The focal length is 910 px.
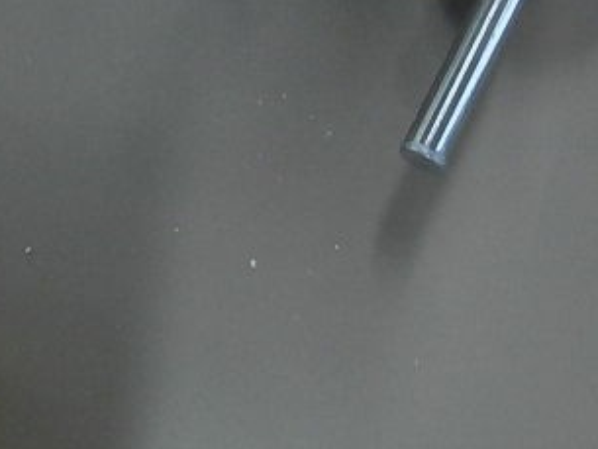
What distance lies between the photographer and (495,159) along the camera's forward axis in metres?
0.41

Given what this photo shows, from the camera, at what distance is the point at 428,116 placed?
349 millimetres

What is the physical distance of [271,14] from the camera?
0.40 metres

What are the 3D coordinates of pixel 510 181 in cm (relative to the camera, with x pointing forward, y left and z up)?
(40.5, -9.4, 1.9)

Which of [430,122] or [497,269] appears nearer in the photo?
[430,122]

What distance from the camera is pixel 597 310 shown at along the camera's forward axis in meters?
0.41

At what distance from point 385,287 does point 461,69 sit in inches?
4.07

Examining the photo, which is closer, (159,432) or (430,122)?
(430,122)

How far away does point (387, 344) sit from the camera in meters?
0.40

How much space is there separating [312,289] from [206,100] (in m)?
0.10

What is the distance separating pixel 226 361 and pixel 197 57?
0.13m

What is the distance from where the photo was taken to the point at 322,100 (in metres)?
0.40

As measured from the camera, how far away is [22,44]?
1.298 feet

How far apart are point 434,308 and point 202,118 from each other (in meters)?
0.13

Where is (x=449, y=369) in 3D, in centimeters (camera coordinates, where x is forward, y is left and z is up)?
(40.0, -6.6, -6.4)

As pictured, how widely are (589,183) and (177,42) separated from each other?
19.4 cm

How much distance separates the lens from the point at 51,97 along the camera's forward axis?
39.5 cm

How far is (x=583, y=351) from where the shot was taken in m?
0.40

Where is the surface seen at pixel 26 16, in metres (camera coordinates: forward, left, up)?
(0.396, 0.120, 0.091)

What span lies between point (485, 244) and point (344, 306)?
0.07 metres

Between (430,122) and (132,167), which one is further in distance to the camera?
(132,167)
